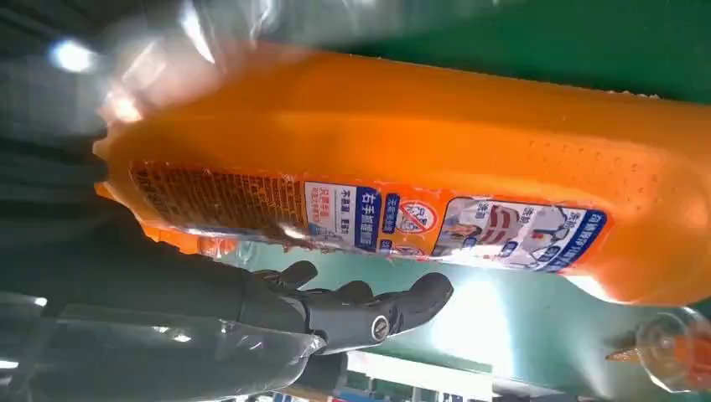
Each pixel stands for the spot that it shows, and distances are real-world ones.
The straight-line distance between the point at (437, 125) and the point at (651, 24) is 7.5 cm.
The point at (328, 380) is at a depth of 77.2 cm.
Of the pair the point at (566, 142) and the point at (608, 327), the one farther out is the point at (608, 327).
